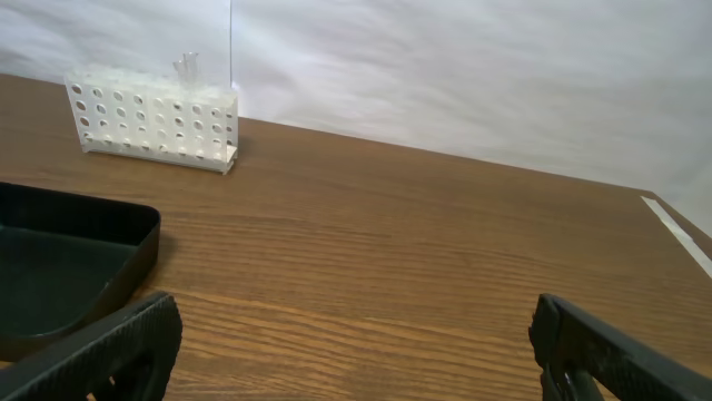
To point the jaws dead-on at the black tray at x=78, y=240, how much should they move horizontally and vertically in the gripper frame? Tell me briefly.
You'd move 0.250 meters left and 0.107 meters down.
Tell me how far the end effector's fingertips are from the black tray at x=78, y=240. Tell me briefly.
The black tray sits 0.332 meters from the gripper's fingertips.
